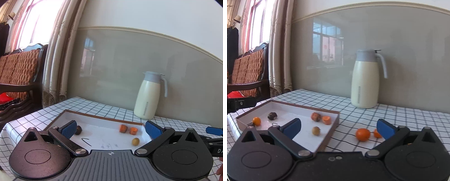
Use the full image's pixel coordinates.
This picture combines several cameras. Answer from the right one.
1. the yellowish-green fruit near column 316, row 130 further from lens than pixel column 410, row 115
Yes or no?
no
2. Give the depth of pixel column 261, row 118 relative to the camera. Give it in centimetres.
39.7 centimetres
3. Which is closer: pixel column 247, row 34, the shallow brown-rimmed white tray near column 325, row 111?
the shallow brown-rimmed white tray near column 325, row 111
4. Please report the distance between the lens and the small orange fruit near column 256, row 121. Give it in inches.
13.3 inches
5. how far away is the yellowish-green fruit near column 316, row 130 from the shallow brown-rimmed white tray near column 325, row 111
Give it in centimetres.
9.8 centimetres
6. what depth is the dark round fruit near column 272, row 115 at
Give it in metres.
0.396 metres
